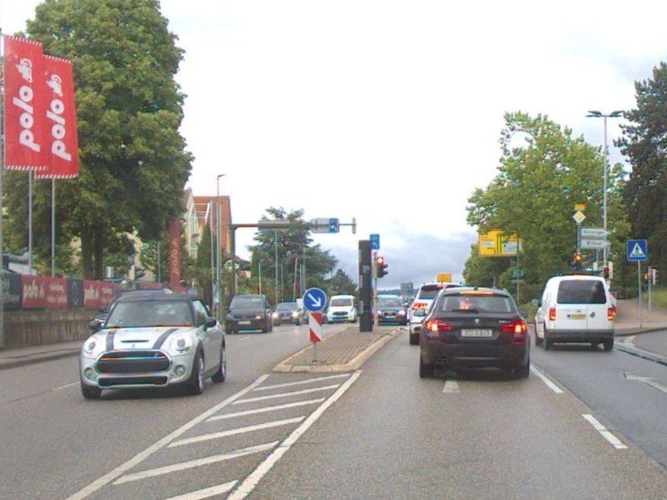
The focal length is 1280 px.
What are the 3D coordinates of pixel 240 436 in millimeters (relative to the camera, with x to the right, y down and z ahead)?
(-951, 1832, 13366)

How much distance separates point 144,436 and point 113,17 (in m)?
60.3

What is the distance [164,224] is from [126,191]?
735 centimetres

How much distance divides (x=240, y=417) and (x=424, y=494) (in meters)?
6.32

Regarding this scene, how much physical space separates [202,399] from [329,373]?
470 cm

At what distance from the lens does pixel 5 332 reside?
36.2 metres

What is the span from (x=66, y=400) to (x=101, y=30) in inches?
2104

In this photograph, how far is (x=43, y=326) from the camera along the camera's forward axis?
40.7m

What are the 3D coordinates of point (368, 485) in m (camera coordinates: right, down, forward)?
(0.27, 1.74, 9.92)

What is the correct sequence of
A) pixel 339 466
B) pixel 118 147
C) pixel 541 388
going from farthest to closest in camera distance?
pixel 118 147
pixel 541 388
pixel 339 466

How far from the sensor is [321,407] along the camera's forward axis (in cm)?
1634

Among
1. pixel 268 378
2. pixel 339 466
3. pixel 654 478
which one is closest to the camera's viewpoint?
pixel 654 478

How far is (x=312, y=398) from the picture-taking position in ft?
58.0

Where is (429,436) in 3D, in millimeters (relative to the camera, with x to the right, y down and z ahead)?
(974, 1811, 12984)

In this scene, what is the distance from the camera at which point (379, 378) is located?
21.6 meters

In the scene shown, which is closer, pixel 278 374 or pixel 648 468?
pixel 648 468

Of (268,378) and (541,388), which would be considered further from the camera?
(268,378)

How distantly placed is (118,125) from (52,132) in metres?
25.7

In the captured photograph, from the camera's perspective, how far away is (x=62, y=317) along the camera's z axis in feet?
142

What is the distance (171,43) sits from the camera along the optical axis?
74441 millimetres

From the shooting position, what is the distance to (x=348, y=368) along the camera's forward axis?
22994 mm

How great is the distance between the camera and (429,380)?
20711 millimetres
